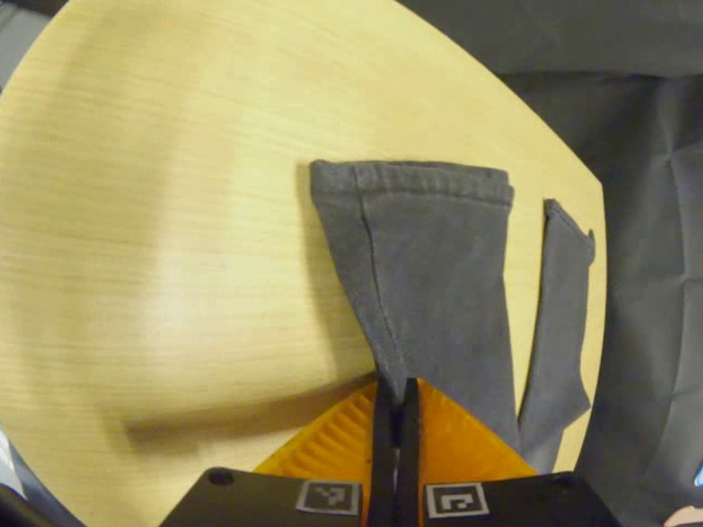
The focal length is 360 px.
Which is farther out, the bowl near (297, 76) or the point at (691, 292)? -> This photo doesn't show any bowl.
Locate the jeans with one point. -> (419, 284)
